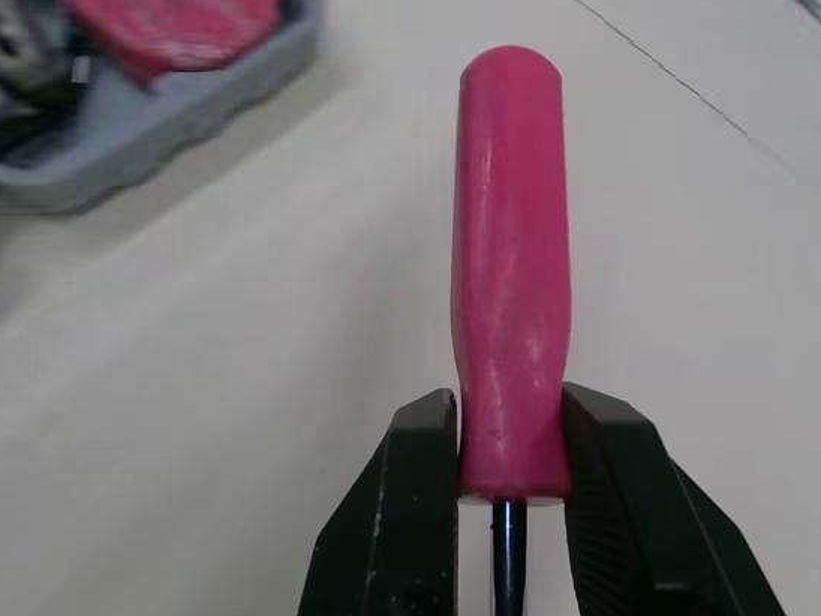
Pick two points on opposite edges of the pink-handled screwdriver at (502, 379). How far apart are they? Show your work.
Actual span ~ 1.7 cm
Endpoints: (460, 379), (562, 379)
Apparent span = 562 - 460 = 102 px
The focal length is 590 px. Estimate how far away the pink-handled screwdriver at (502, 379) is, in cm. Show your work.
Depth = focal length * actual span / apparent span = 590 * 1.7 / 102 = 9.8 cm
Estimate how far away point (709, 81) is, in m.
0.25
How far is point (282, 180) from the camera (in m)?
0.18
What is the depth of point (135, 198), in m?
0.17
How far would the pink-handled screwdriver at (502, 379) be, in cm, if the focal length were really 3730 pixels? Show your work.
Depth = focal length * actual span / apparent span = 3730 * 1.7 / 102 = 62.2 cm
